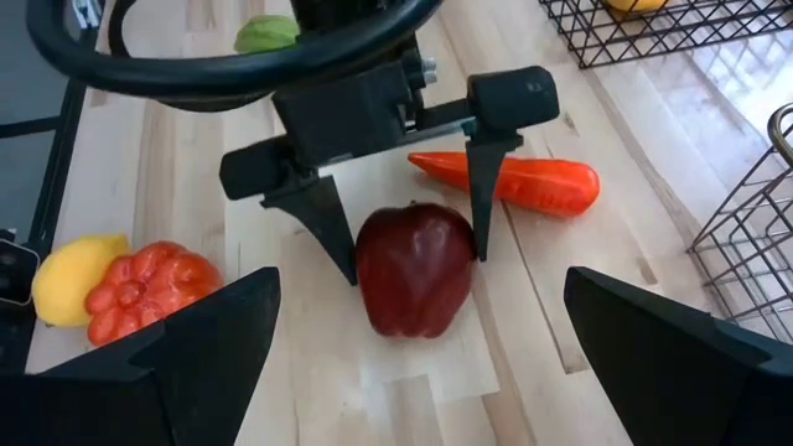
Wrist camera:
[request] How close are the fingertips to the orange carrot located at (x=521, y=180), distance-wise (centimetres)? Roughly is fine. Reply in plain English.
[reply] roughly 21 cm
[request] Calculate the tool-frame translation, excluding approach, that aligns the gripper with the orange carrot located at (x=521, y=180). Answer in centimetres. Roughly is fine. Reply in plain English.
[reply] The gripper should go 8 cm right and 2 cm down.
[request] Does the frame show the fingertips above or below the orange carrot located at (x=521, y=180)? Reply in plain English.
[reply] The fingertips appear below the orange carrot located at (x=521, y=180) in the frame.
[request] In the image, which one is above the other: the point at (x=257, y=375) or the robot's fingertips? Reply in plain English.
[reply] The robot's fingertips appear above the point at (x=257, y=375) in the image.
